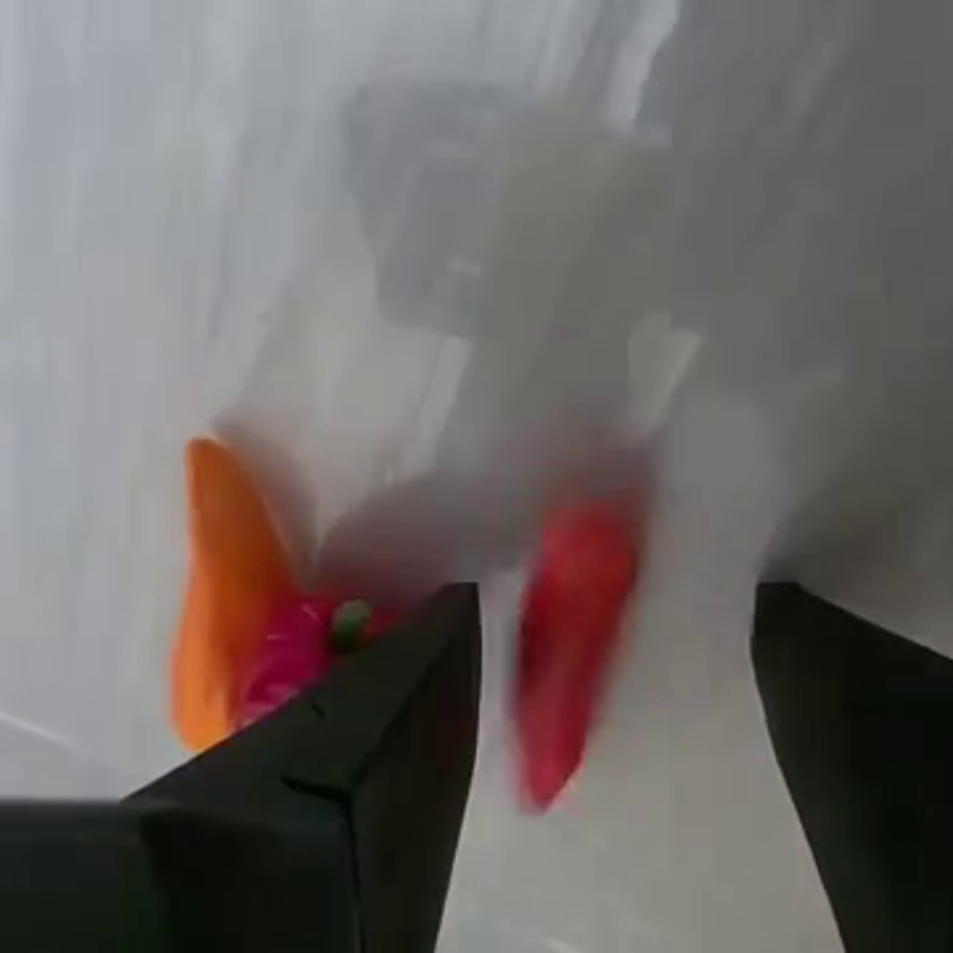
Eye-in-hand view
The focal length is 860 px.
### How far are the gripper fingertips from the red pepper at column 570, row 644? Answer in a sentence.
Distance from the claw tips to the red pepper at column 570, row 644 is estimated at 8 millimetres.

